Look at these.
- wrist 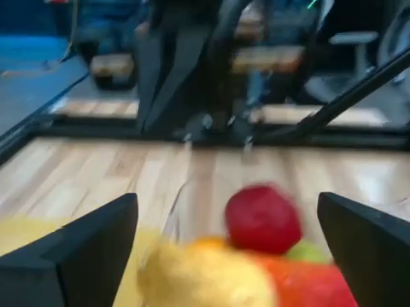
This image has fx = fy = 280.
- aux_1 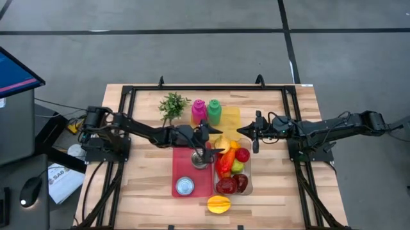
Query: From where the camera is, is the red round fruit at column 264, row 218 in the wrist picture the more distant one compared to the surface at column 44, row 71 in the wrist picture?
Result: nope
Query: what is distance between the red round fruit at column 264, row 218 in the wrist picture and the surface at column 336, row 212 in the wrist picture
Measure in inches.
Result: 4.7 inches
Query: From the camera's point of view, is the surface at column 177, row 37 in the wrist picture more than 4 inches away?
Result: yep
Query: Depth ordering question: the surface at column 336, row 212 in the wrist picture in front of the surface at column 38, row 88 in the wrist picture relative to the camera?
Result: yep
